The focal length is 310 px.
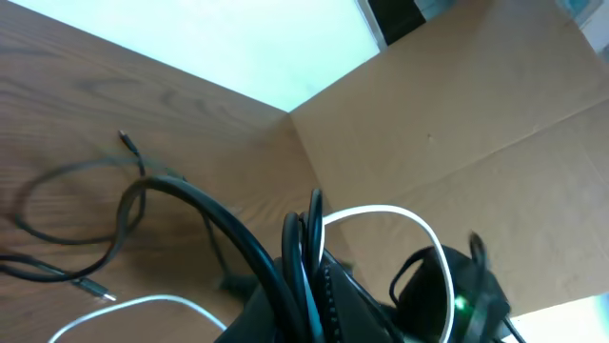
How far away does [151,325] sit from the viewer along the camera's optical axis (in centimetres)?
34.3

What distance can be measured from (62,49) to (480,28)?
91.5cm

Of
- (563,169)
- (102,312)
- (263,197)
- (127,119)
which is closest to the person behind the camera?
(102,312)

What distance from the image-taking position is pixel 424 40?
87.8 cm

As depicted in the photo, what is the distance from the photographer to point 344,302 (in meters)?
0.07

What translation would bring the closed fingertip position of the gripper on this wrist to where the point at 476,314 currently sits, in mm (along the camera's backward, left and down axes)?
(-143, -133, 77)

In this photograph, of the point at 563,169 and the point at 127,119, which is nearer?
the point at 127,119

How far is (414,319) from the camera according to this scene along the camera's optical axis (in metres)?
0.26

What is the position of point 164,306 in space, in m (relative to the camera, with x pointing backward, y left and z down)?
(-0.366, 0.170, 0.160)

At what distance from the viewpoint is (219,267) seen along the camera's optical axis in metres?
0.47

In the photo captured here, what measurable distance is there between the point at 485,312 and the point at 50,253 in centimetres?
38.9

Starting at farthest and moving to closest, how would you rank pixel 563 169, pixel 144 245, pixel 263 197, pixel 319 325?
pixel 563 169, pixel 263 197, pixel 144 245, pixel 319 325

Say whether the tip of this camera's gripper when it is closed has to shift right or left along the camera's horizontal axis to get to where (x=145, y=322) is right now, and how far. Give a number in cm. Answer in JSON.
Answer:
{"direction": "left", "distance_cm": 17.8}

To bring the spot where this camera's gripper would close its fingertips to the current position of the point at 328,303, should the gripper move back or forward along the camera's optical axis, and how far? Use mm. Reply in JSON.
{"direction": "back", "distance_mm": 23}

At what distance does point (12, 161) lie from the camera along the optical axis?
0.30 metres

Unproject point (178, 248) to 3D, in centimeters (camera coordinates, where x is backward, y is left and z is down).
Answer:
(-42.2, 17.6, 10.4)

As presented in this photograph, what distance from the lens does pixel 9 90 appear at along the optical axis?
0.33 metres

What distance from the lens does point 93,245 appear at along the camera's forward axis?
0.33 meters

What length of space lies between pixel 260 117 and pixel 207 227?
1.417 feet

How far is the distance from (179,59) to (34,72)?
10.43 inches

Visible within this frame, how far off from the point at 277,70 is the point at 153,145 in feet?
1.36

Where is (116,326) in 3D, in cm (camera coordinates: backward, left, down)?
(-31.2, 19.4, 15.7)

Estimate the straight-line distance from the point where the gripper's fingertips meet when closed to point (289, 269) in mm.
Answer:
18

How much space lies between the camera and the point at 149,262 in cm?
37.5

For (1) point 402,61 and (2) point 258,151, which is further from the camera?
(1) point 402,61

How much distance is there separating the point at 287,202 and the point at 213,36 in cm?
39.8

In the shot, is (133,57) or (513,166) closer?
(133,57)
